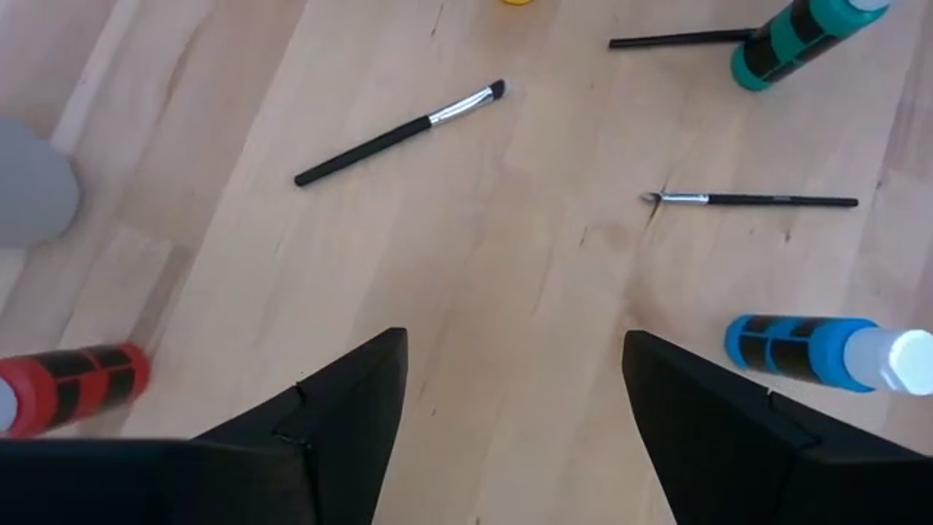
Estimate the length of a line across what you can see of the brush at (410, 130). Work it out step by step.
Real size ≈ 13.4 cm
Edge pixels: (295, 184), (507, 85)
Size in pixels = √((507 − 295)² + (184 − 85)²) = 234 px
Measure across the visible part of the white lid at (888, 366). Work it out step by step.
Real size ≈ 2.4 cm
Edge pixels: (887, 389), (890, 330)
Size in pixels = √((890 − 887)² + (389 − 330)²) = 59 px
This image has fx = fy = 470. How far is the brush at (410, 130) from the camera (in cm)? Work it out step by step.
Distance from the camera = focal length × real size ÷ size in pixels = 470 × 13.4 ÷ 234 = 26.9 cm
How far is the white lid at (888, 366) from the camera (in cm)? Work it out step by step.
Distance from the camera = focal length × real size ÷ size in pixels = 470 × 2.4 ÷ 59 = 19.1 cm
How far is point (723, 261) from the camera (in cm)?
29.1
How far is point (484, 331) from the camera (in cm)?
27.2
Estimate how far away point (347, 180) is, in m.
0.270
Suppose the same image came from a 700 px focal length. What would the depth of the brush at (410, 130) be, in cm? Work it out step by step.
Distance from the camera = focal length × real size ÷ size in pixels = 700 × 13.4 ÷ 234 = 40.1 cm
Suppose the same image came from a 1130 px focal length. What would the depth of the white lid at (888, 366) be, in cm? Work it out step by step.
Distance from the camera = focal length × real size ÷ size in pixels = 1130 × 2.4 ÷ 59 = 46.0 cm
